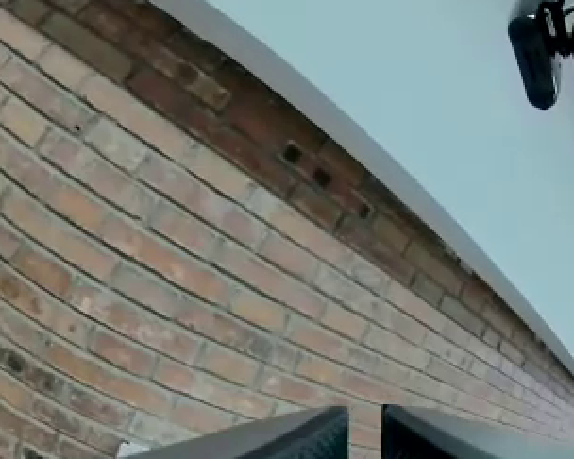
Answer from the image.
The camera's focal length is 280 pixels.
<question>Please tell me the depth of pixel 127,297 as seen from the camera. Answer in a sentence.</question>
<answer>I'd say 50.5 cm.</answer>
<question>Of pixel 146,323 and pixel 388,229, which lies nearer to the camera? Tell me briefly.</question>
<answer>Pixel 146,323, I think.</answer>
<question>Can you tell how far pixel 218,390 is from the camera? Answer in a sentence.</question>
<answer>The camera is 53.3 cm from pixel 218,390.</answer>
